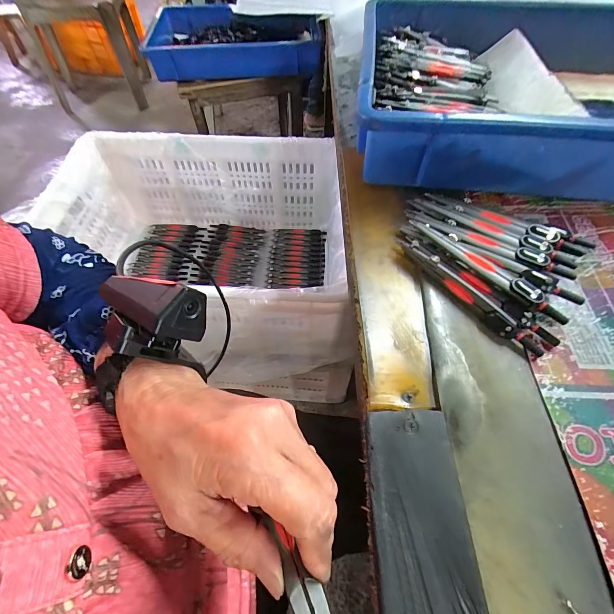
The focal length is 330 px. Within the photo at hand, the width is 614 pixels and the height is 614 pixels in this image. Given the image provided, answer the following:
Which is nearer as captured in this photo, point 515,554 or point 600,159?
point 515,554

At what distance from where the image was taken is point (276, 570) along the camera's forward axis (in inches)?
5.60

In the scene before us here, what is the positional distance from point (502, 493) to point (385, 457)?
0.230 feet

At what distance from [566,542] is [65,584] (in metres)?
0.246

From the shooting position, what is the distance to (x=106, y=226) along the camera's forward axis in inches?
24.41

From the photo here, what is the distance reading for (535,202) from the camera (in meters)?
0.319

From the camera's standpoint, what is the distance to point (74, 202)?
537mm

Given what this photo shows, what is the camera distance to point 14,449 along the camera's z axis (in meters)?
0.145

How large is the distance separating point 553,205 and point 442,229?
0.423 feet

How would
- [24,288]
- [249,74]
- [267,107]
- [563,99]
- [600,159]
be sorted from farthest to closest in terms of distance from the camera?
[267,107], [249,74], [563,99], [600,159], [24,288]

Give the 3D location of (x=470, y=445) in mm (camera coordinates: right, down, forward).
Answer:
(101, 86, 204)

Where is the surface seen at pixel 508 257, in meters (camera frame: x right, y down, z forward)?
(0.158, -0.039, 0.258)

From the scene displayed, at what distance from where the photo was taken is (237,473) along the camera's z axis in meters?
0.131

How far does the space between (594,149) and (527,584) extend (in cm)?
31.4

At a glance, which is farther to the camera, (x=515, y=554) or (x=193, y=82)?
(x=193, y=82)

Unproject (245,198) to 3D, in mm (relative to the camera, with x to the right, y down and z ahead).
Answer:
(-128, -228, 682)

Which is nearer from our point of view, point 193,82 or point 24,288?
point 24,288

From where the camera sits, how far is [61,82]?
5.448 feet

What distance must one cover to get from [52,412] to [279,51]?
2.742 ft

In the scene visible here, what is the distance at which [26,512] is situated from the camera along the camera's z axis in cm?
13.7

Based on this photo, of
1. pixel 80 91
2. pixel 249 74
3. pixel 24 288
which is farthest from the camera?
pixel 80 91

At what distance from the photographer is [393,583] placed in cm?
16.4

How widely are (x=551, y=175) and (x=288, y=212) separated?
19.54 inches
